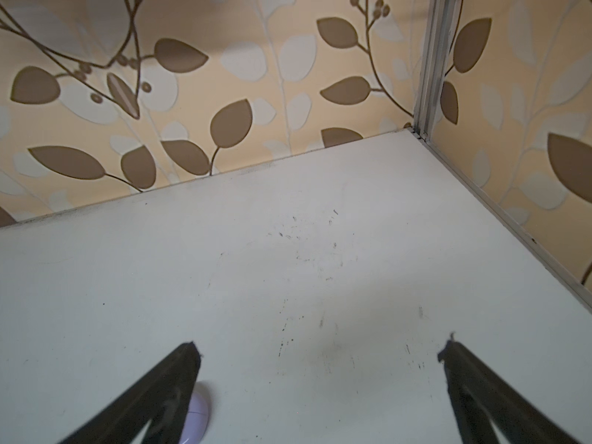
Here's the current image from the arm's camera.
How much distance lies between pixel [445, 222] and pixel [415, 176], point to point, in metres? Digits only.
0.113
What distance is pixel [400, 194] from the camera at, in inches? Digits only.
16.4
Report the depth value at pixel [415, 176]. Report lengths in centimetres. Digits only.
43.9
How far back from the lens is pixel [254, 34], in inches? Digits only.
17.3
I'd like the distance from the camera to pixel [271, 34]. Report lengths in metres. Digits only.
0.441
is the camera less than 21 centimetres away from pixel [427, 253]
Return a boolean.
False
